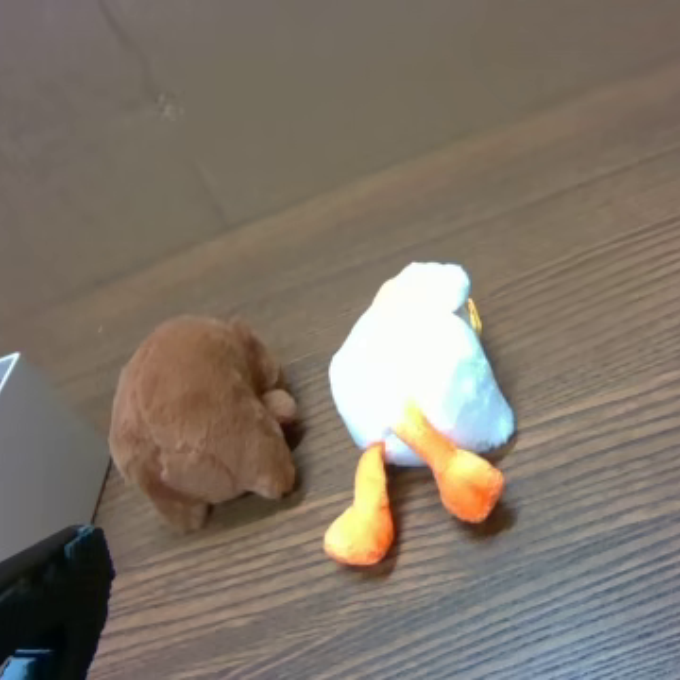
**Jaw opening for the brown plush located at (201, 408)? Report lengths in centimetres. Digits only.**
9.8

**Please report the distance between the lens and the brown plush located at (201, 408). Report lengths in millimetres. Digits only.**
288

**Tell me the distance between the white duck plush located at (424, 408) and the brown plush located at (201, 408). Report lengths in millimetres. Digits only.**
105

